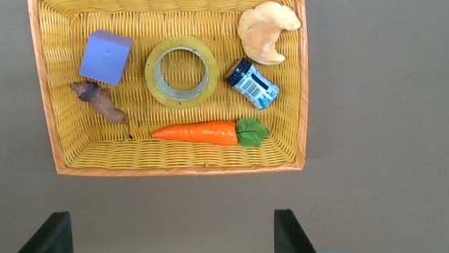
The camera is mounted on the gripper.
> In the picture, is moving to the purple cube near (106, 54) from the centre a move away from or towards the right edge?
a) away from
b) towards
a) away from
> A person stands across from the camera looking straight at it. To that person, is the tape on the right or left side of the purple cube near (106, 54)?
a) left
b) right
a) left
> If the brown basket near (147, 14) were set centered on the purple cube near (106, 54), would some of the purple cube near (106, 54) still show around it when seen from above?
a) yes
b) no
b) no
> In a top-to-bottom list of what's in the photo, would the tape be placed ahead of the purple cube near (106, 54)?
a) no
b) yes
a) no
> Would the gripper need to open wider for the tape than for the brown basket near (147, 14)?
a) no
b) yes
a) no
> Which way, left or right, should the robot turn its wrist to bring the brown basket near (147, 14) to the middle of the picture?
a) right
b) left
b) left
